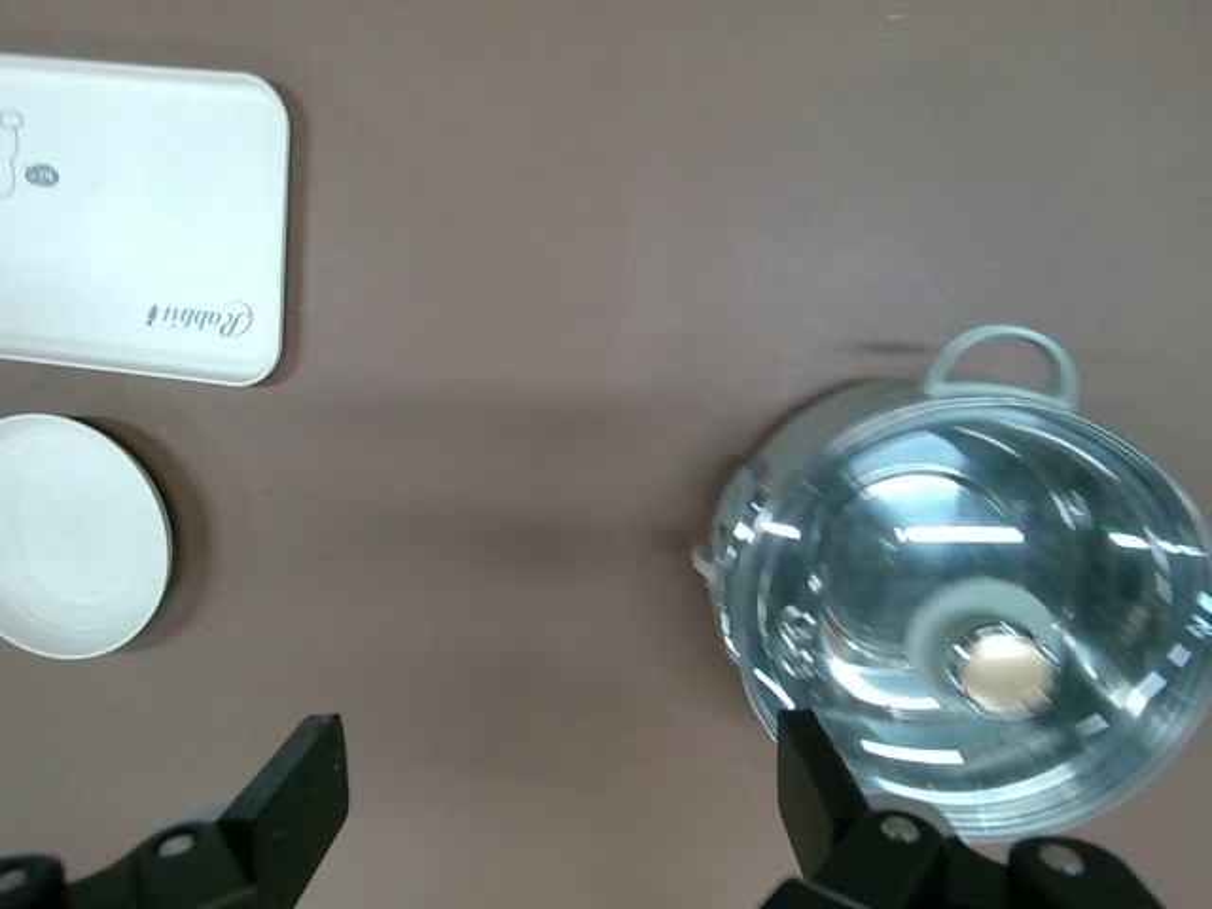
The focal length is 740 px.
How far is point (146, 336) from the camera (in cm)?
55.2
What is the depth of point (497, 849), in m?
0.585
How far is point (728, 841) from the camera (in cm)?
55.7
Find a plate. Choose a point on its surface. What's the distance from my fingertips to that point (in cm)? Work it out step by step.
Where the fingertips would meet: at (562, 724), depth ≈ 16.4 cm
Plate: at (76, 536), depth ≈ 58.9 cm
Ahead = object depth - fingertip depth = 58.9 - 16.4 = 42.5 cm
Right of the fingertips ≈ -42.3 cm
Down from the fingertips ≈ 0.5 cm
Distance = √(ahead² + right² + down²) = √(42.5² + (-42.3)² + 0.5²) = 60.0 cm
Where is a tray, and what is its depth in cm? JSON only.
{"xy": [133, 216], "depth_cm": 54.0}
